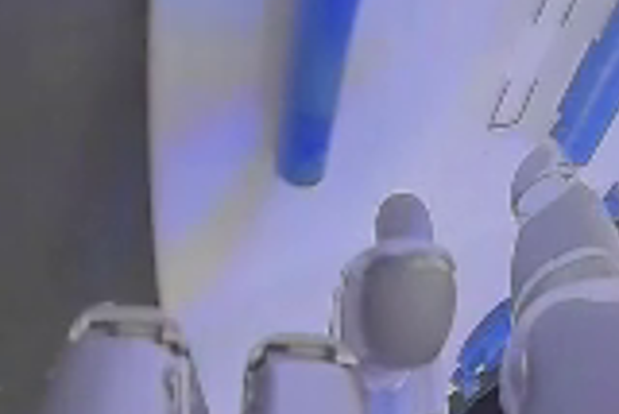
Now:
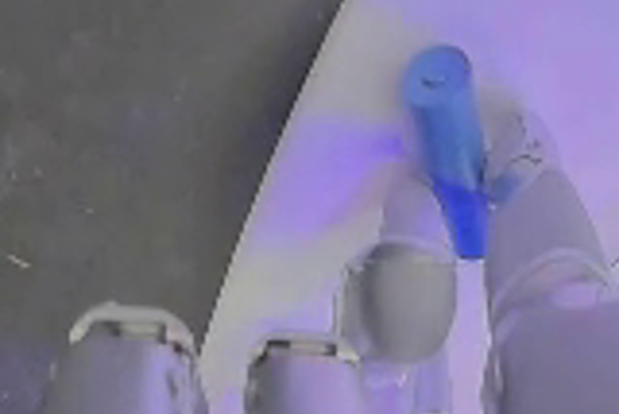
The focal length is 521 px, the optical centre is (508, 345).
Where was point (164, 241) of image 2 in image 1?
[96, 294]
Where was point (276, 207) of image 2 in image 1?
[173, 213]
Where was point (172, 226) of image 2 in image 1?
[97, 279]
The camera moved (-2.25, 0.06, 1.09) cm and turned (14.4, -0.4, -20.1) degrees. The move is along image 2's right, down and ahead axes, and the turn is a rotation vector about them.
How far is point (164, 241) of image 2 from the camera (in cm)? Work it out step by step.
In image 1: (96, 294)
Lens distortion: too large to triangulate
Depth by eye ≈ 11.3 cm
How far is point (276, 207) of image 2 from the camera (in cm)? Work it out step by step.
In image 1: (173, 213)
Lens distortion: too large to triangulate
Depth by eye ≈ 11.8 cm
